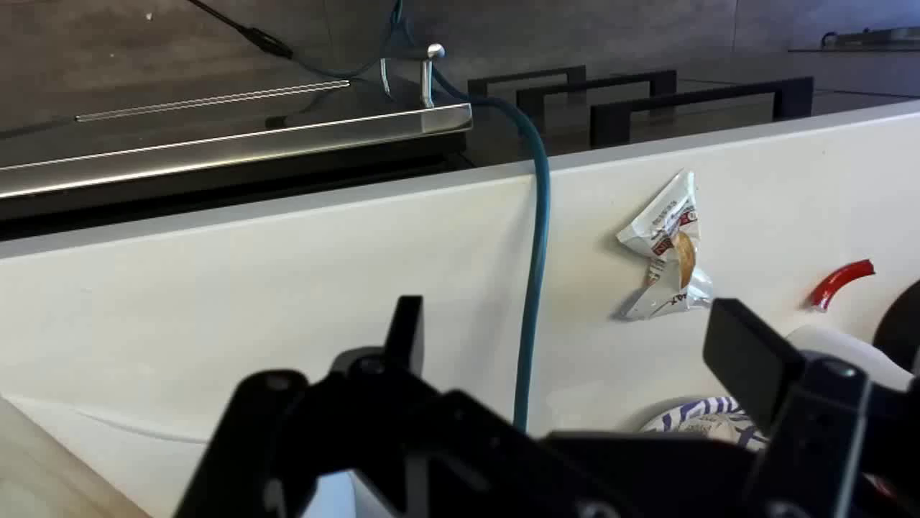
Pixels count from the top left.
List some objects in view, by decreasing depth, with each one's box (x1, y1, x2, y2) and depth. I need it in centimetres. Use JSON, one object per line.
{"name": "red plastic piece", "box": [811, 259, 875, 312], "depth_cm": 42.2}
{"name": "white snack wrapper", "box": [617, 170, 713, 320], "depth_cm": 34.6}

